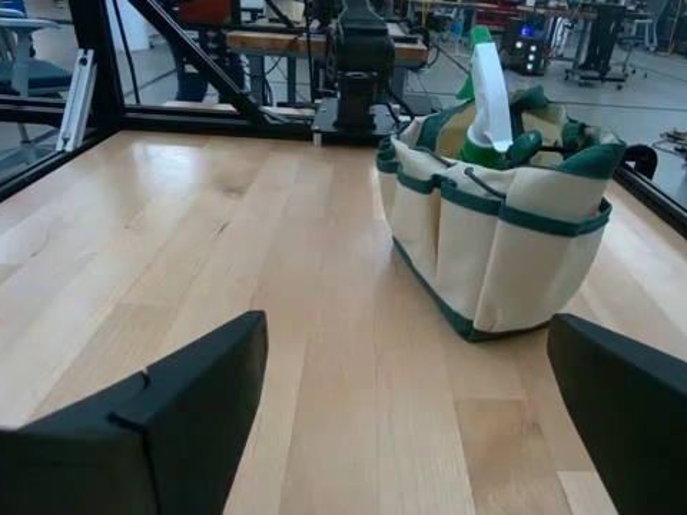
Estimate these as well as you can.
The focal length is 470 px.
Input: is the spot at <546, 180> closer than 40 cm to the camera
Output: yes
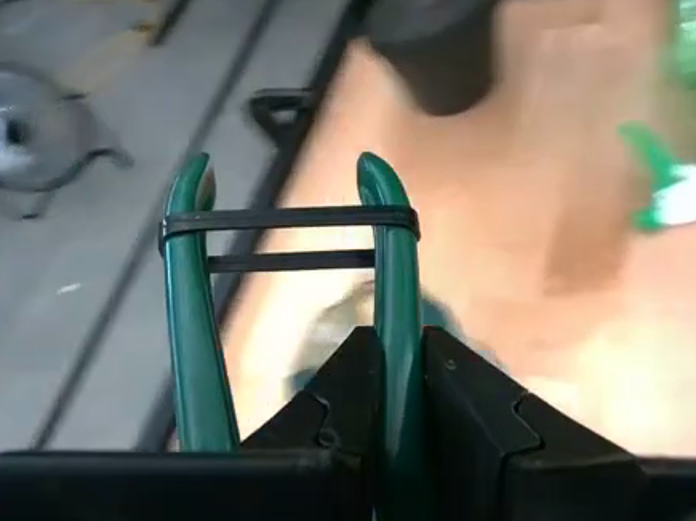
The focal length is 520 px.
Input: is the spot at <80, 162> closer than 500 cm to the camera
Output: yes
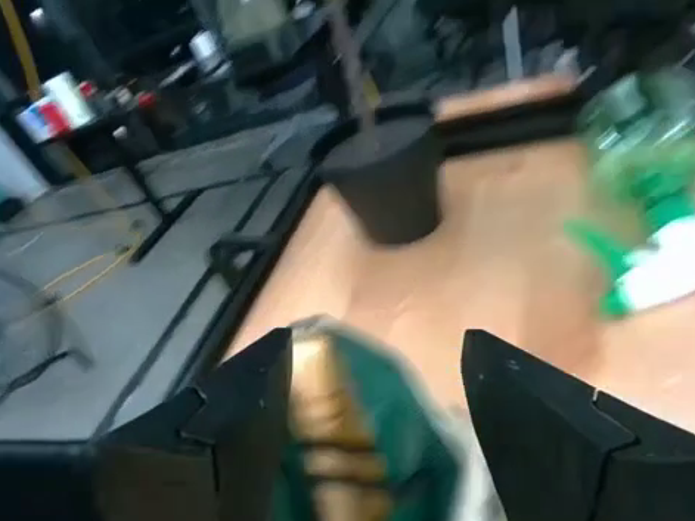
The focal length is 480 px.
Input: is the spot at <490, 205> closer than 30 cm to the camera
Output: no
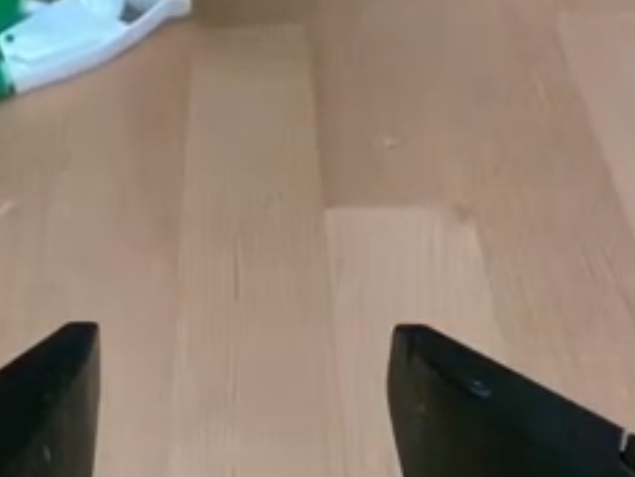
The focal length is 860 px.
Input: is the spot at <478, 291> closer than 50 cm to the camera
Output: yes
